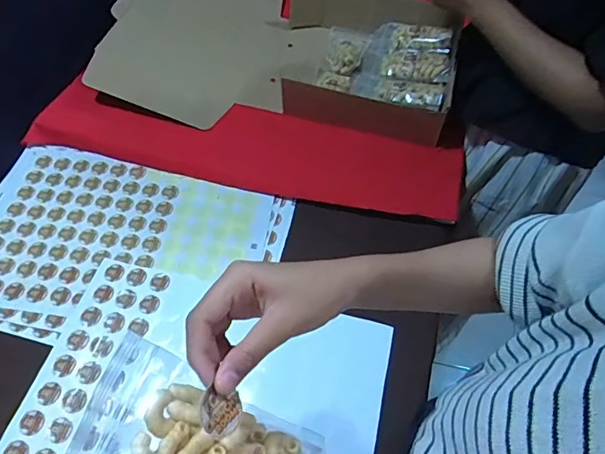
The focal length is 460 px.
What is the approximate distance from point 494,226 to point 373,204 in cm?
30.5

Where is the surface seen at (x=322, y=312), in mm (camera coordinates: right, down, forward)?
(13, 56, 303)

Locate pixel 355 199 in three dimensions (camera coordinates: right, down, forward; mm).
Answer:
(131, -67, 1136)

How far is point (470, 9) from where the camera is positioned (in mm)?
742

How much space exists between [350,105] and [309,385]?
487mm

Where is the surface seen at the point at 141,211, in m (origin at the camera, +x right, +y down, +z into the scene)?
(-0.282, -0.027, 0.810)

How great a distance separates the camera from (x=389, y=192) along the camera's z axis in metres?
1.114

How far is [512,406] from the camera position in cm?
29.8

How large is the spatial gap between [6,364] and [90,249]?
239mm

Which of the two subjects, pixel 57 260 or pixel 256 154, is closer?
pixel 57 260

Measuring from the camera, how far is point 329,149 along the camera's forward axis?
1.017m

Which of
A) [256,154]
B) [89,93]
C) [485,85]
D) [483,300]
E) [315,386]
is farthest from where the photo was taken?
[256,154]

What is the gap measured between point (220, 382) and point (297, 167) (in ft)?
2.704

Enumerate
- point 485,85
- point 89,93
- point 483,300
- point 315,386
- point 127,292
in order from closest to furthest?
point 483,300, point 315,386, point 127,292, point 485,85, point 89,93

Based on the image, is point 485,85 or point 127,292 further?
point 485,85

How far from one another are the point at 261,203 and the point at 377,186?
37.7 centimetres

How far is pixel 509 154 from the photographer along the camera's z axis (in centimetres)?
82.3

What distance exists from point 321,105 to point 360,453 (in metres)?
0.582

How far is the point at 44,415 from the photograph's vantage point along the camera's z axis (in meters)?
0.621

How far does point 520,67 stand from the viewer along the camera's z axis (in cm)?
76.9

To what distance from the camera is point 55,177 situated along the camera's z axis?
0.853 metres

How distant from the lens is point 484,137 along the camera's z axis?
33.62 inches

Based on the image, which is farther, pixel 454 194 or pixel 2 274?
pixel 454 194
